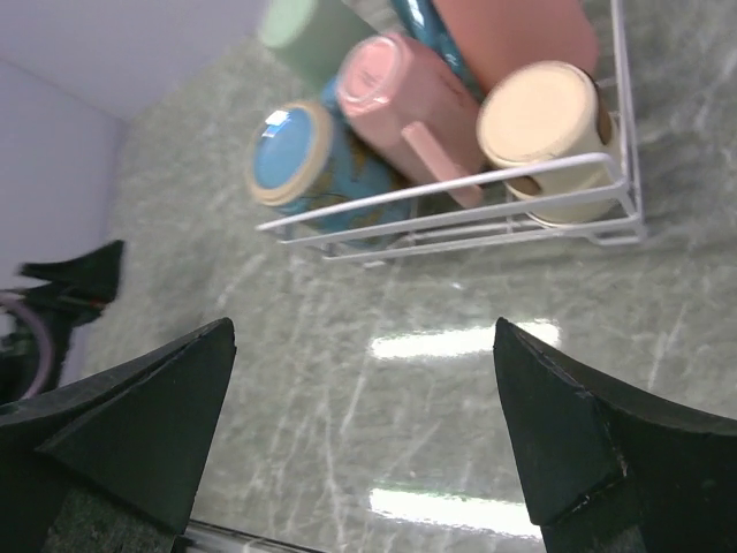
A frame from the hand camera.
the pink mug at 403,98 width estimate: 7 cm.
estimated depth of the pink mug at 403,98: 28 cm.
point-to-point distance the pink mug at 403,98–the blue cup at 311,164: 7 cm.
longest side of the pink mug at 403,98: 12 cm.
